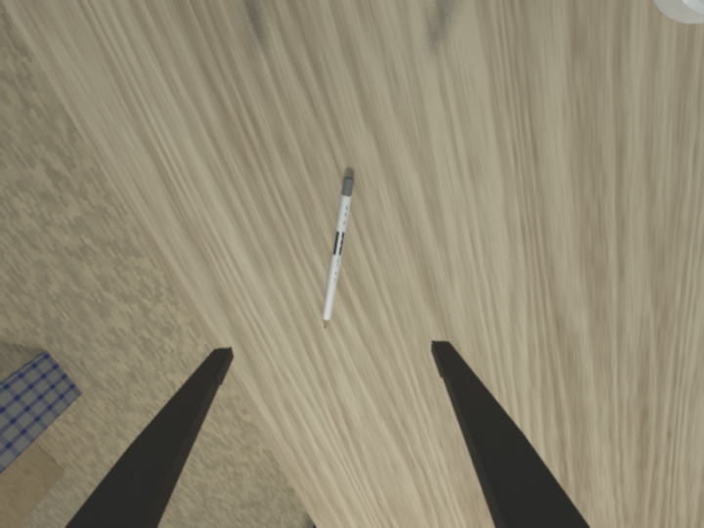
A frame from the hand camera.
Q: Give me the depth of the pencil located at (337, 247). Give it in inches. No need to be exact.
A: Its depth is about 11 in.
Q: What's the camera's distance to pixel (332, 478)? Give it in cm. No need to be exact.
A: 41 cm or so.
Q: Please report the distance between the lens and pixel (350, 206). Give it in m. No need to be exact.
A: It's 0.28 m away.
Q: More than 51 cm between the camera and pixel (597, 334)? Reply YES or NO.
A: NO
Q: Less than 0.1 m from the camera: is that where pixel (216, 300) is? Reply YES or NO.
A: NO
